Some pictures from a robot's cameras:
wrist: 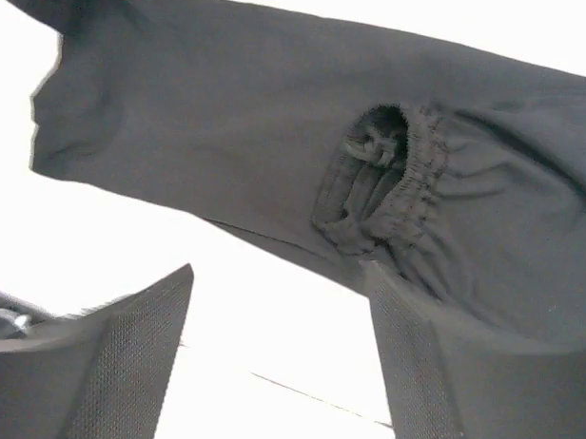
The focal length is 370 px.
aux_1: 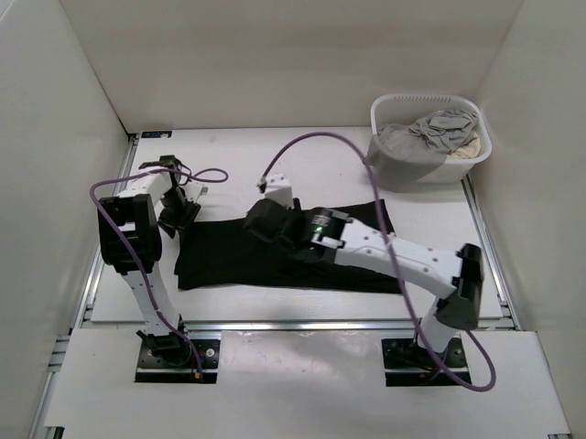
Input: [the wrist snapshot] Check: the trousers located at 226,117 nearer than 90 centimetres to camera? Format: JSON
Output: {"estimate": true}
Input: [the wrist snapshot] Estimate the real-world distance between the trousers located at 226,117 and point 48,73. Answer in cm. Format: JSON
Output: {"estimate_cm": 18.6}
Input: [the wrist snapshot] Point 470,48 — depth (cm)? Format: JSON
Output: {"estimate_cm": 33.9}
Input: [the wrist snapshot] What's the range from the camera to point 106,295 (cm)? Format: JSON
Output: {"estimate_cm": 38.1}
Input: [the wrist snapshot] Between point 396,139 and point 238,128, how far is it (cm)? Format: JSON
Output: {"estimate_cm": 14.9}
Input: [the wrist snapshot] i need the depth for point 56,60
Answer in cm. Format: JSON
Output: {"estimate_cm": 37.0}
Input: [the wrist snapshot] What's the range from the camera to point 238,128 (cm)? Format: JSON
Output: {"estimate_cm": 35.9}
